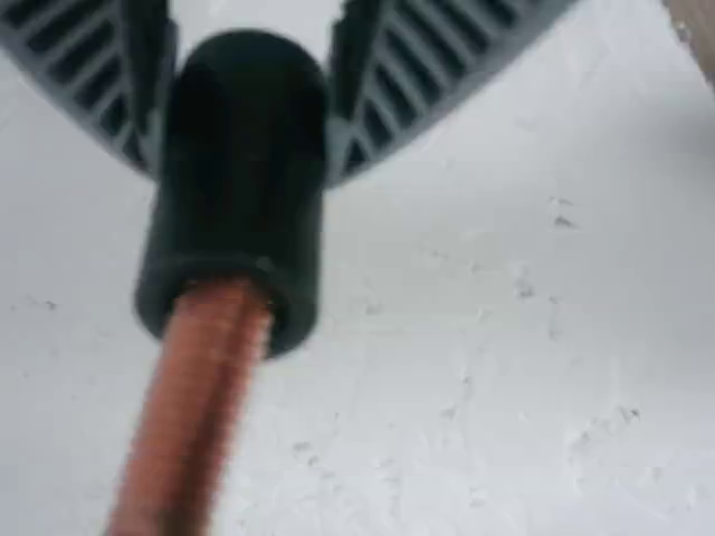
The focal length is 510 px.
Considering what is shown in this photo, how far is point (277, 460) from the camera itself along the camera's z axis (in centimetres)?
19.8

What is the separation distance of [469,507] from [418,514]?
0.76 inches

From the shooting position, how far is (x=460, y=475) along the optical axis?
0.194m

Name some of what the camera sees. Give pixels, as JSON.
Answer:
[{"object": "black sleeve", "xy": [235, 179]}]

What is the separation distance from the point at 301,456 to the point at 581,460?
0.356ft

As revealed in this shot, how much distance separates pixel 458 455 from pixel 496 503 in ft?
0.068

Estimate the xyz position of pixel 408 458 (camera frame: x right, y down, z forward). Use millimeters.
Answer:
(22, 77, 198)

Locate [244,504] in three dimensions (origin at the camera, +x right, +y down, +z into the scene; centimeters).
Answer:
(-4.0, 9.1, 19.0)

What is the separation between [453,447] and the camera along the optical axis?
0.200 m

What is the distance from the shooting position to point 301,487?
0.634 feet

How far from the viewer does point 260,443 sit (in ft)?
0.659

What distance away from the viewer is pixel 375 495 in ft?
0.628

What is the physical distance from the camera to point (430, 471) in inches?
7.68

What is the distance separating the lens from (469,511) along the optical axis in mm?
188
